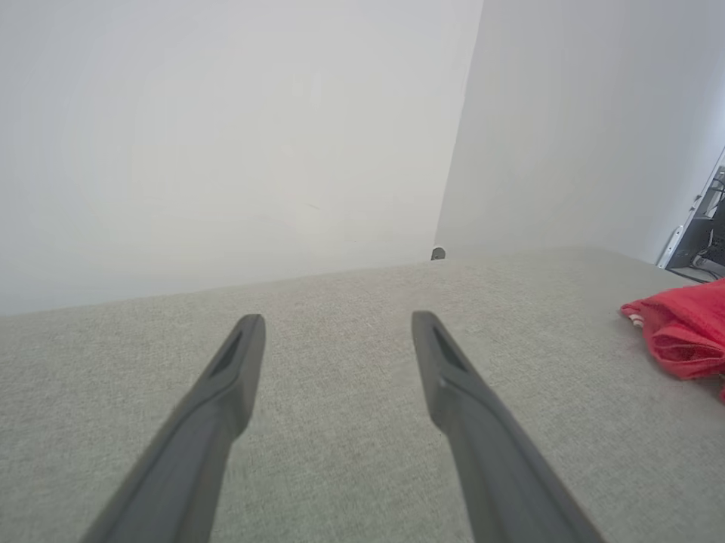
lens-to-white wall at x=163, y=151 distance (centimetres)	43.6
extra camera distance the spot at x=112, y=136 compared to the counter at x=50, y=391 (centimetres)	19.9
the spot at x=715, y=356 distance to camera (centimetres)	26.5
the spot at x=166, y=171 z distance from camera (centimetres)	44.7
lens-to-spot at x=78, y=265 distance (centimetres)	44.5
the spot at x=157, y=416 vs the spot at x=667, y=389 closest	spot at x=157, y=416
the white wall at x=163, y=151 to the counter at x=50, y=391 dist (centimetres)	32.5
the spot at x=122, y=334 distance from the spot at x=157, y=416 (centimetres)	9.4
